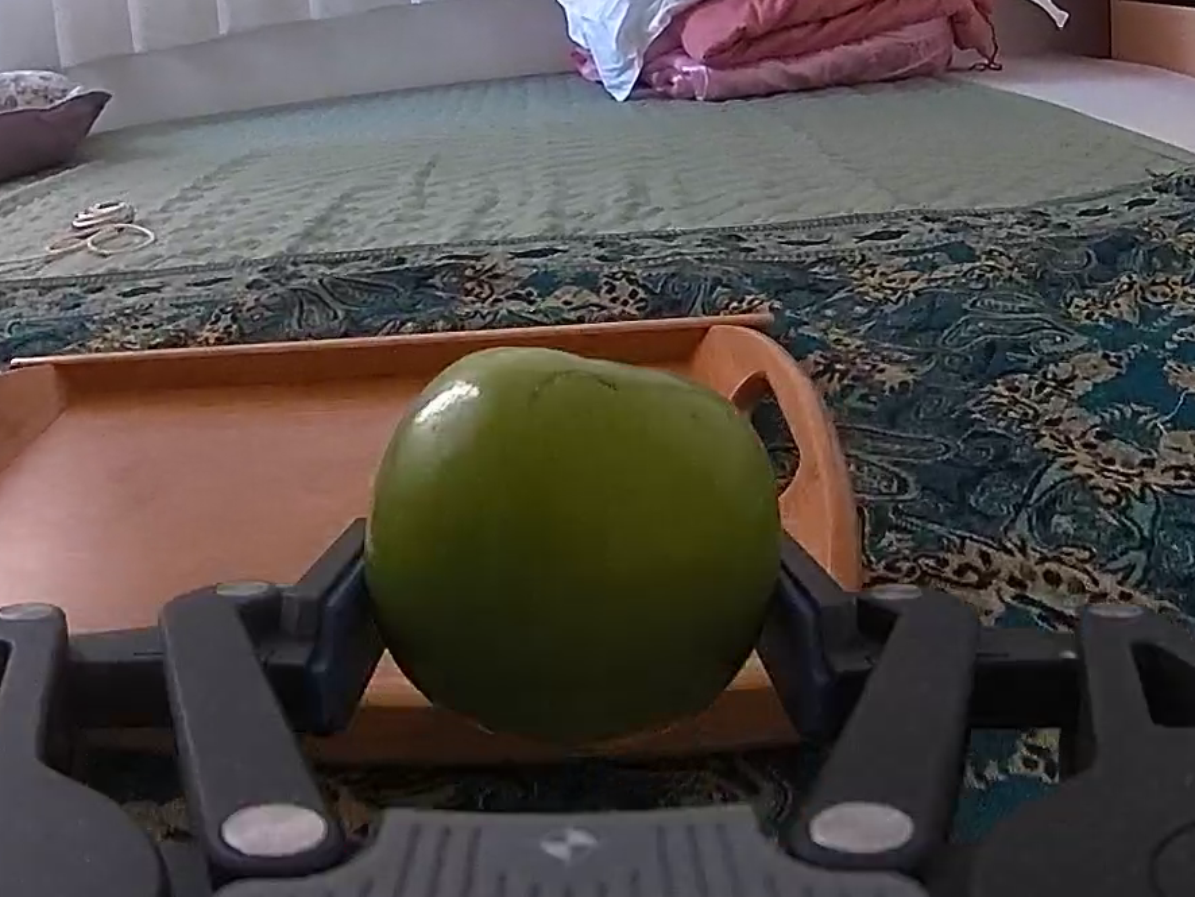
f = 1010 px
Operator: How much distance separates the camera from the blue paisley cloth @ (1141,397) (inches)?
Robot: Roughly 14.5 inches from the viewpoint.
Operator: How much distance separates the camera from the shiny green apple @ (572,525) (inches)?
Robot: Roughly 4.0 inches from the viewpoint.
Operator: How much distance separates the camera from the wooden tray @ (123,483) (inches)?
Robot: Roughly 14.6 inches from the viewpoint.
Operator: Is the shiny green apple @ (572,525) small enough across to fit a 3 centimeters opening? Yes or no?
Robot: No
